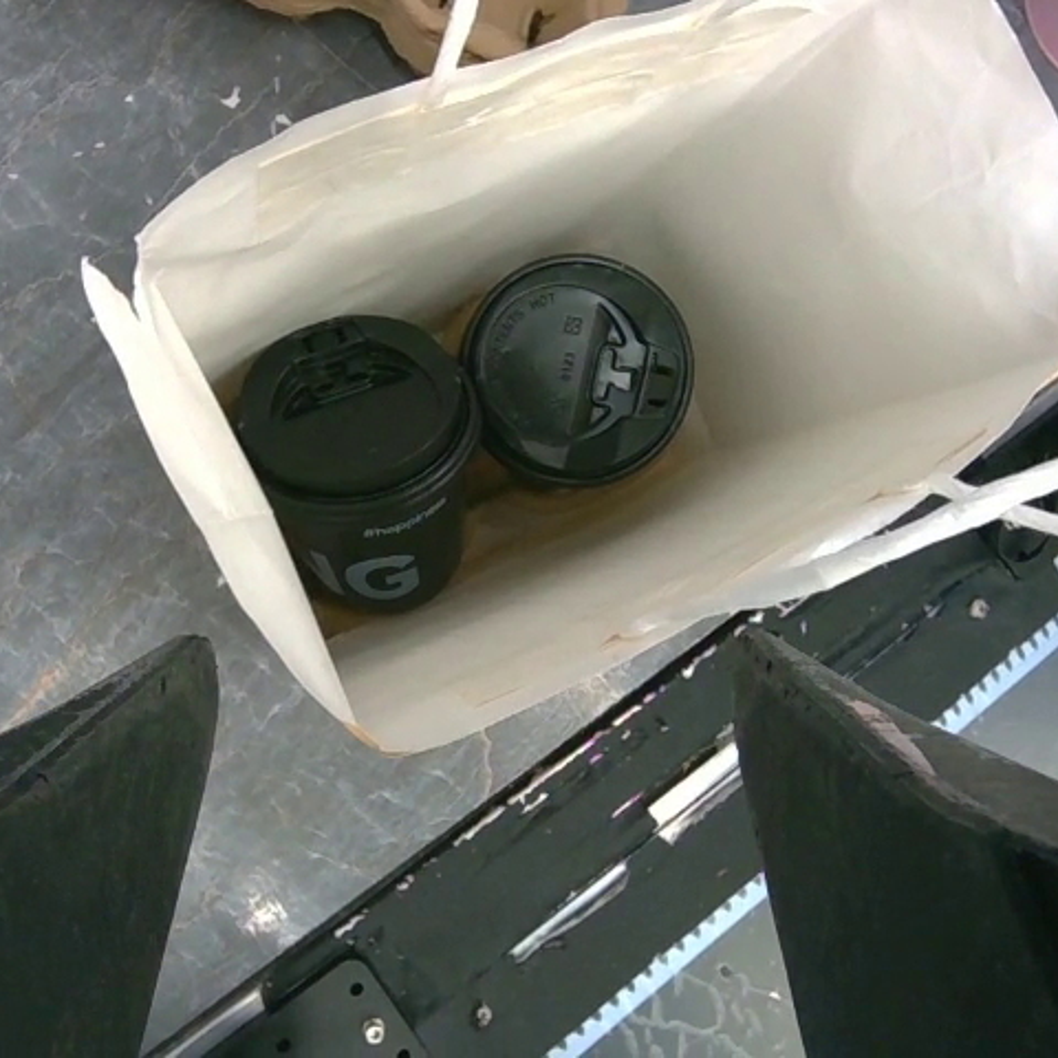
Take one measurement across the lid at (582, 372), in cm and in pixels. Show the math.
Physical span: about 8.4 cm
Edges: (555, 259), (608, 478)
Span in the image = sqrt((608 - 555)^2 + (478 - 259)^2) = 225 px
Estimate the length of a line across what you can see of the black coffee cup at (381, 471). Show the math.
Physical span: about 11.3 cm
Edges: (314, 326), (437, 592)
Span in the image = sqrt((437 - 314)^2 + (592 - 326)^2) = 293 px
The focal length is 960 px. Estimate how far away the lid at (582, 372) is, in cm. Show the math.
Distance from the camera = focal length * physical span / span in the image = 960 * 8.4 / 225 = 35.8 cm
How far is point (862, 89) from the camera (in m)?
0.27
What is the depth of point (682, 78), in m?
0.26
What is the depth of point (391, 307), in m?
0.37
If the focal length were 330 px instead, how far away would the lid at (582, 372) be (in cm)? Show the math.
Distance from the camera = focal length * physical span / span in the image = 330 * 8.4 / 225 = 12.3 cm
